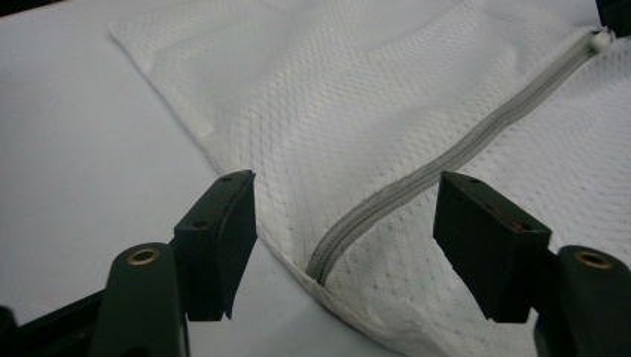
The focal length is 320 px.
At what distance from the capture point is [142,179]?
176 mm

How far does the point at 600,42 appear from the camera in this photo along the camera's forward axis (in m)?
0.23

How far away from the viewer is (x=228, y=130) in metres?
0.20

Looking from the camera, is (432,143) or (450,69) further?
(450,69)

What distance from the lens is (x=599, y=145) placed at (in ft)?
0.61

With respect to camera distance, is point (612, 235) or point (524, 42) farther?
point (524, 42)

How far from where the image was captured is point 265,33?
0.903 feet

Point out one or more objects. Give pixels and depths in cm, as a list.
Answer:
- zipper (447, 156): 17.7 cm

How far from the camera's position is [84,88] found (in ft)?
0.77

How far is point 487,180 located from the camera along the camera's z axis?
169 millimetres

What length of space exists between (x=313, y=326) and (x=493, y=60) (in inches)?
8.70

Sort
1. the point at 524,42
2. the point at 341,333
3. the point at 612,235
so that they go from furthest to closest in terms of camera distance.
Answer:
1. the point at 524,42
2. the point at 612,235
3. the point at 341,333

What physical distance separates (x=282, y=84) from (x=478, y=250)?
0.600 feet

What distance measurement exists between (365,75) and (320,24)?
0.277ft

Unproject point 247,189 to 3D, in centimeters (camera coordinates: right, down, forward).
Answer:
(-1.9, 0.3, 9.2)

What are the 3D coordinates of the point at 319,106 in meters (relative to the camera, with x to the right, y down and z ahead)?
(0.003, -0.047, 0.211)

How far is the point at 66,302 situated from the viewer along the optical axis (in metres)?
0.13

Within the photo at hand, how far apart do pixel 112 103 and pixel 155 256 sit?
0.20 metres
